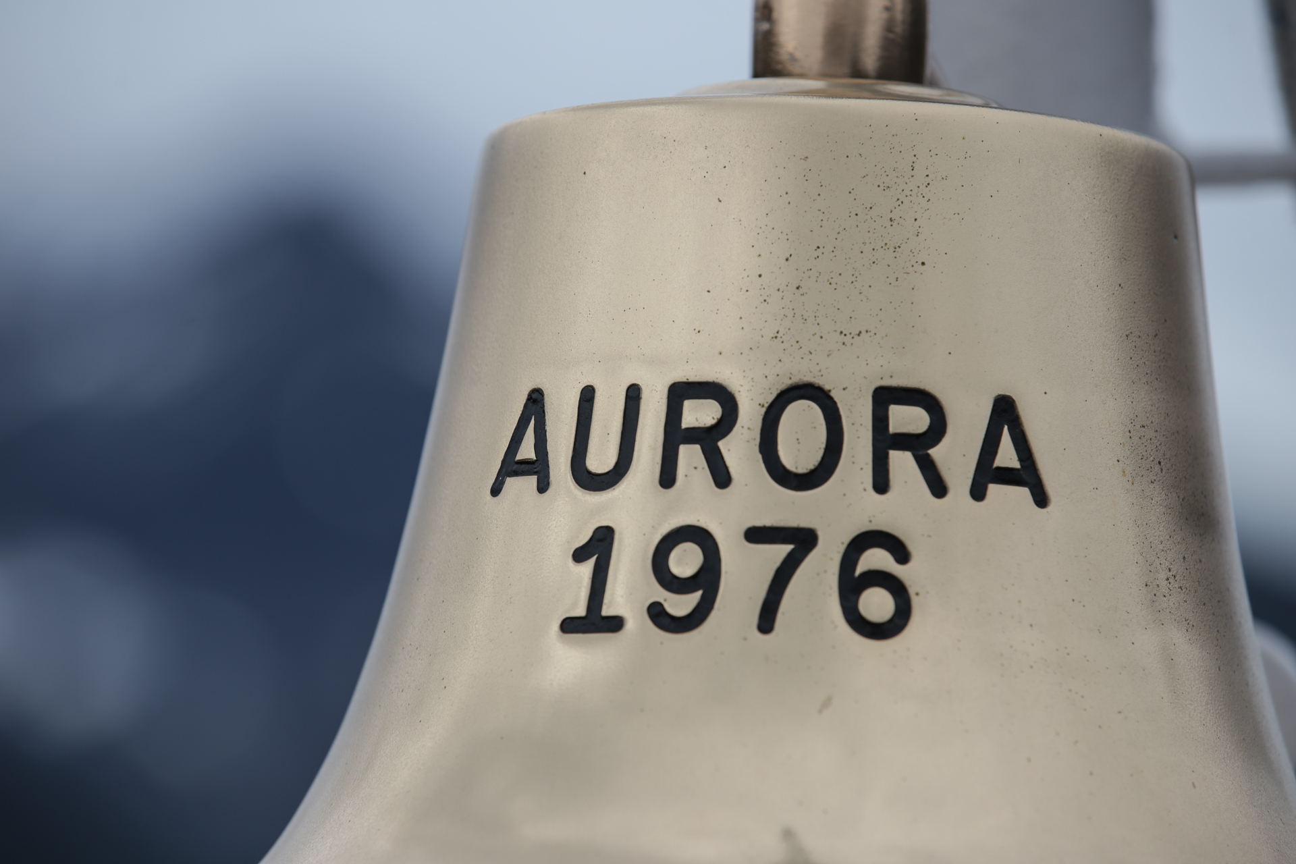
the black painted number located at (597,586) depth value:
42.4 cm
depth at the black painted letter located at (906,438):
41.6 cm
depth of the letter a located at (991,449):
41.7 cm
